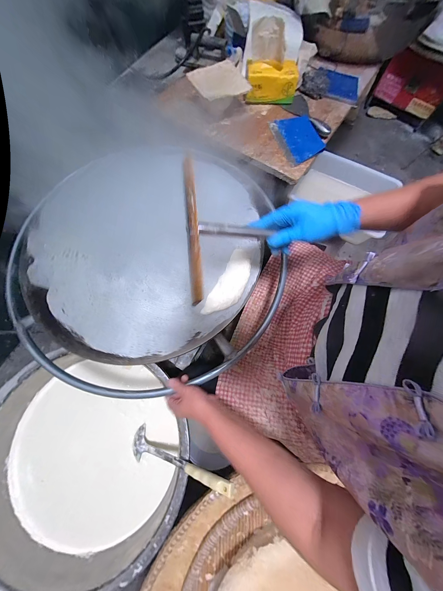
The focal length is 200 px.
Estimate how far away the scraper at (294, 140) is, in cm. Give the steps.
Edges: (275, 120), (303, 163)
Real size ~ 16.0 cm
Size in the image = sqrt((303 - 275)**2 + (163 - 120)**2) = 51 px
Depth = focal length * real size / size in the image = 200 * 16.0 / 51 = 62.7 cm
